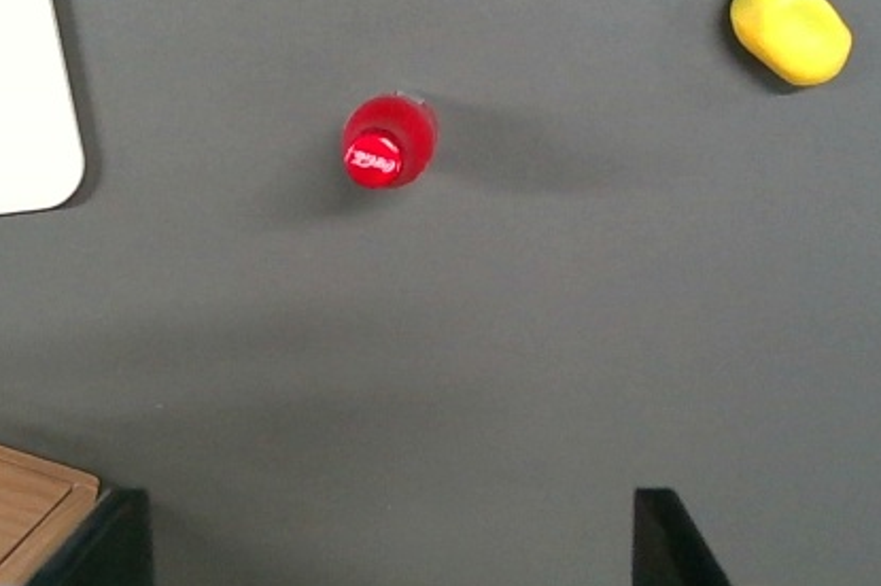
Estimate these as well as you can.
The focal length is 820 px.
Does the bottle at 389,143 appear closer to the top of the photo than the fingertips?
Yes.
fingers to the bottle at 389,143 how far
I'd put it at 26.6 centimetres.
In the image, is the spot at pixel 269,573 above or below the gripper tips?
In the image, the spot at pixel 269,573 is below the gripper tips.
